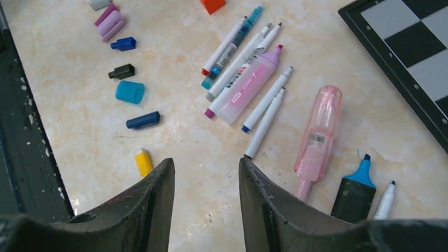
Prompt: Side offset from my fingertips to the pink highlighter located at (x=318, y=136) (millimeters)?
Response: 98 right

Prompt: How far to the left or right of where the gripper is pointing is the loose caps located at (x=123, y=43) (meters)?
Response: 0.115 left

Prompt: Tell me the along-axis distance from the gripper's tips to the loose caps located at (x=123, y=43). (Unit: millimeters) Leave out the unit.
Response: 242

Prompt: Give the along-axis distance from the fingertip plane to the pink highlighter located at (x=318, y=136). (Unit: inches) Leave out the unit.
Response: 3.0

